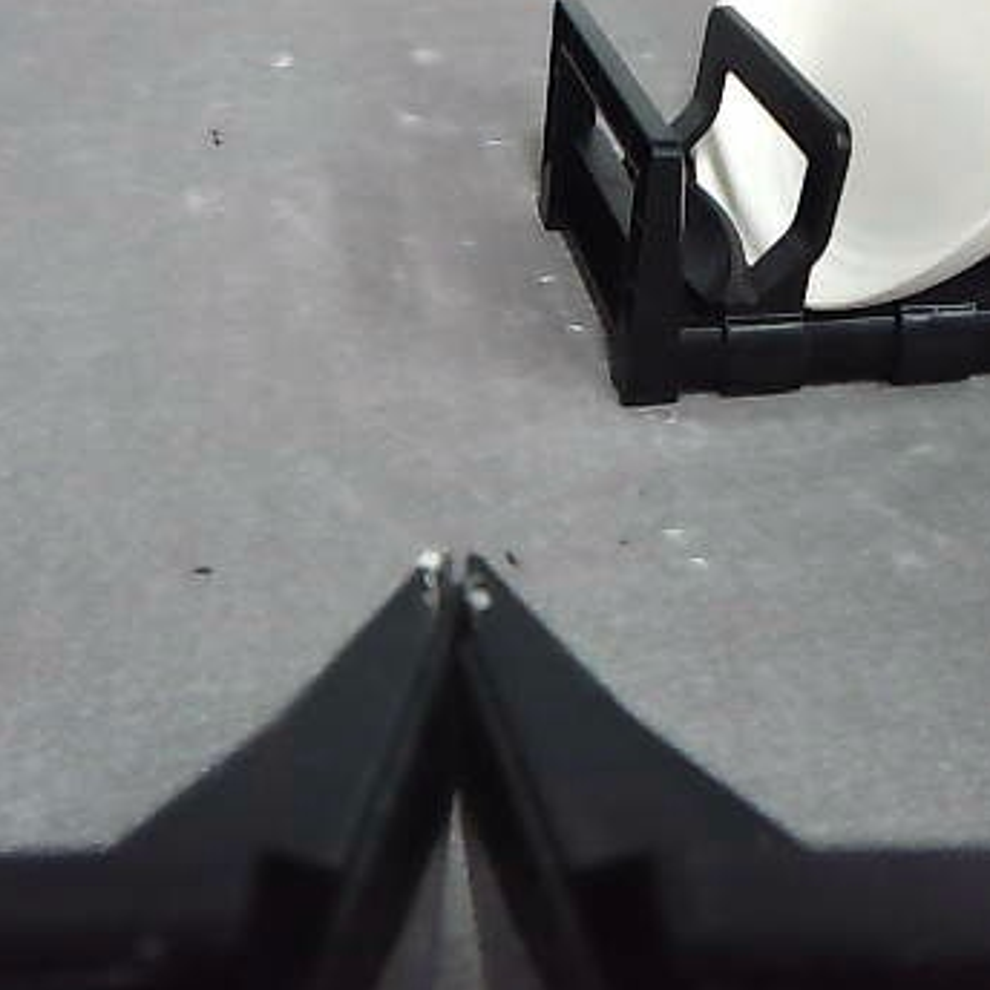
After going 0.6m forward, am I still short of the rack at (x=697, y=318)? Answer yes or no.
No.
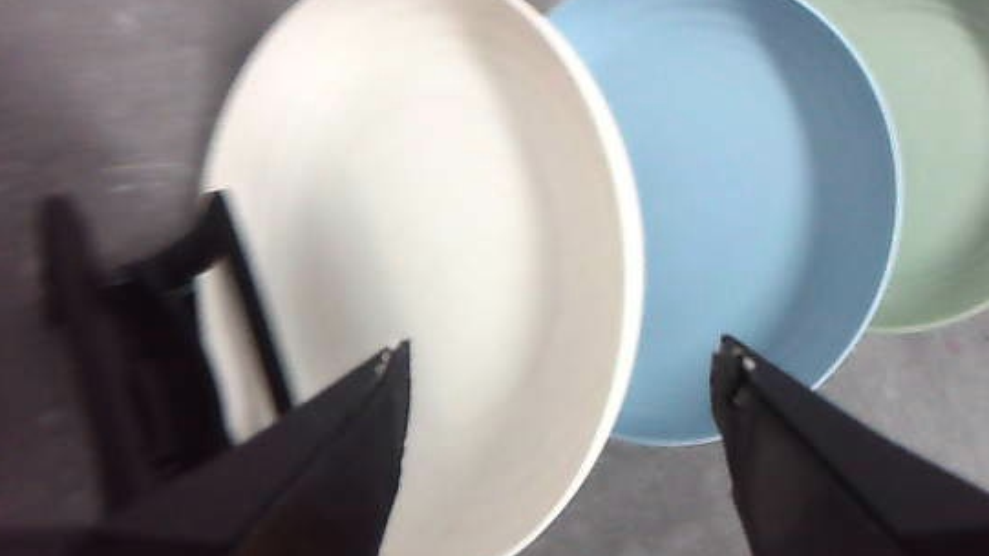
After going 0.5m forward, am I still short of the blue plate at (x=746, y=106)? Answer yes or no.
No.
